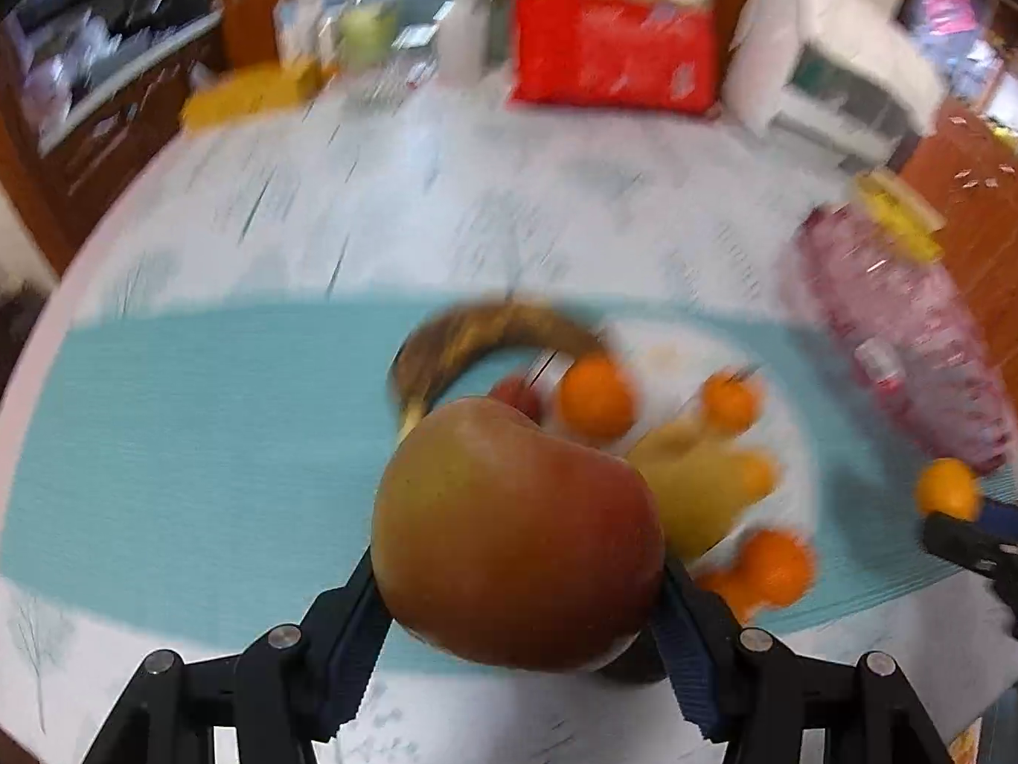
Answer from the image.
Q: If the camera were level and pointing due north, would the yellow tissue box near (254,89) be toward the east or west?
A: West
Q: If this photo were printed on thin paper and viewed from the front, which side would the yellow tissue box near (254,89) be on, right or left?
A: Left
